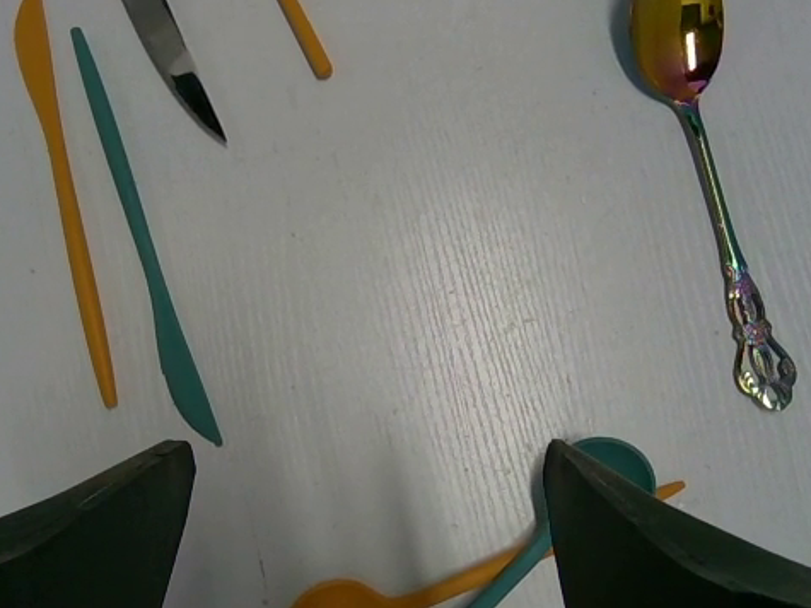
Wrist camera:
Prompt: sideways move needed to align with the knife at (180, 77)? I need it in centimetres.
Response: Left: 8.9cm.

Prompt: Tell me the along-axis distance from the gripper's tips to the knife at (180, 77). I need it in centimetres.
Response: Approx. 20.4cm.

